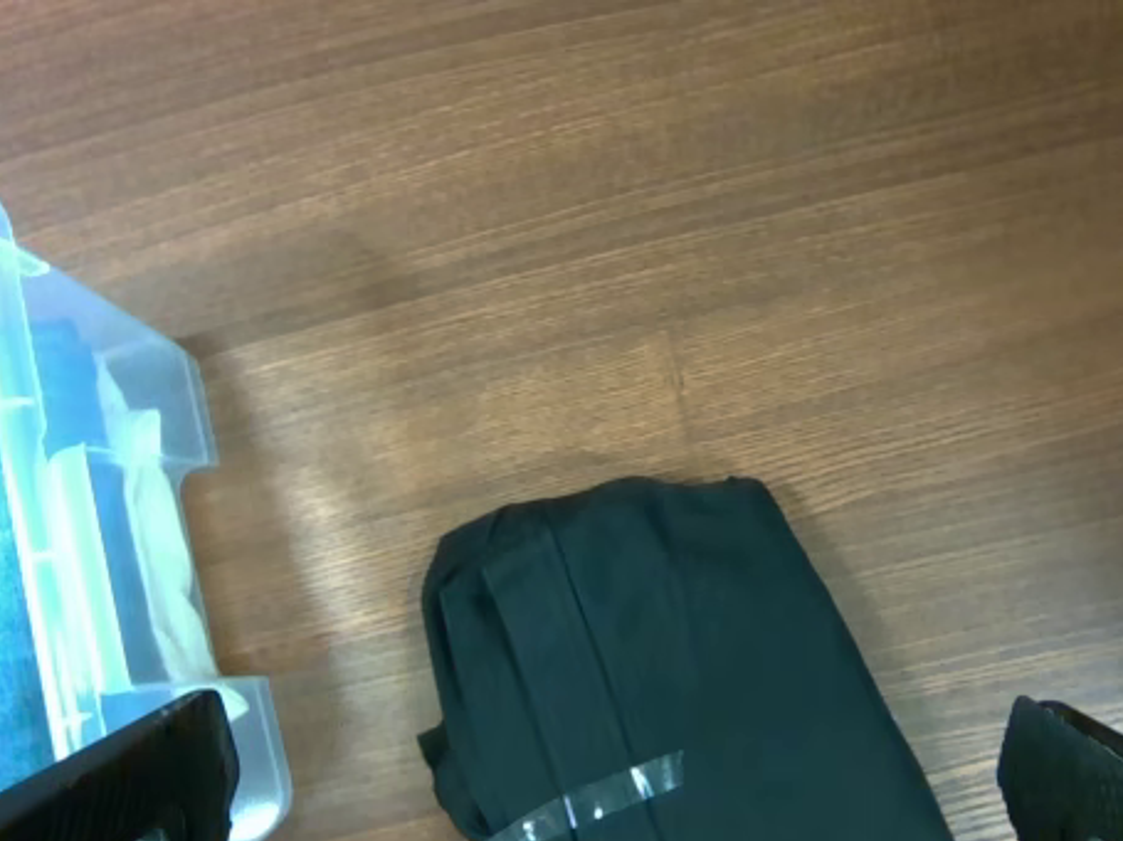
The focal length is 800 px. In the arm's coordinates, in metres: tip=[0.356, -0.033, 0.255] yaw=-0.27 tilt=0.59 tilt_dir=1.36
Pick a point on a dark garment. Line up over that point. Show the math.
Dark garment: pixel (640, 639)
Going straight down, the gripper lands at: (659, 621)
Offset right in the picture ≈ -0.008 m
Offset up in the picture ≈ -0.006 m
Picture right, in the arm's axes = (cos(yaw), sin(yaw)) = (cos(-0.27), sin(-0.27)) = (0.964, -0.267)
Picture up, in the arm's axes = (-sin(yaw), cos(yaw)) = (0.267, 0.964)
Move = offset right × picture right + offset up × picture up = -0.008 × (0.964, -0.267) + (-0.006) × (0.267, 0.964) = (-0.009, -0.004) m
Goal = tip + move = (0.356, -0.033) + (-0.009, -0.004) = (0.347, -0.037) m
Length of the move = √((-0.009)² + (-0.004)²) = 0.010 m
Lined up before the move (within 0.02 m)? 0.010 < 0.02, so yes
